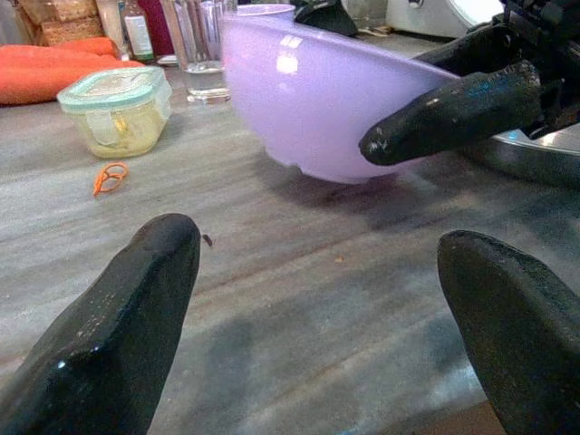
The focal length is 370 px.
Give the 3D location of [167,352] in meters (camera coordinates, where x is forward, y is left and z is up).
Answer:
(0.078, 0.027, -0.029)

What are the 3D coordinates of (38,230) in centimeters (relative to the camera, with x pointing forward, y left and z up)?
(19.2, 13.4, -0.7)

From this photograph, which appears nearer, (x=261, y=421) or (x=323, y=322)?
(x=261, y=421)

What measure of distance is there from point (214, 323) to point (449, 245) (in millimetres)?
87

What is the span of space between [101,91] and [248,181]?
12.6 cm

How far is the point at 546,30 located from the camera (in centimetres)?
13.5

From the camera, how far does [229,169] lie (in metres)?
0.240

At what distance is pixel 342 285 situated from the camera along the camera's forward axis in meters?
0.150

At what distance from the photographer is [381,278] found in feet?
0.496

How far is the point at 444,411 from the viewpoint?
0.355 ft

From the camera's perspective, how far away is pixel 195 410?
110mm

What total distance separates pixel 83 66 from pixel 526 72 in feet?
1.421

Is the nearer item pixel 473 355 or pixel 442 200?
pixel 473 355

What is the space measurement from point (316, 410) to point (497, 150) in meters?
0.168

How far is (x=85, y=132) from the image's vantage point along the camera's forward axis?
0.248 meters

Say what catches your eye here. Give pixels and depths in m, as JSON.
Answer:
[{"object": "bowl", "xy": [316, 101], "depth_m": 0.149}]

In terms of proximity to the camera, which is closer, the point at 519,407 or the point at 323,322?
the point at 519,407

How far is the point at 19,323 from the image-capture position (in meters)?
0.141
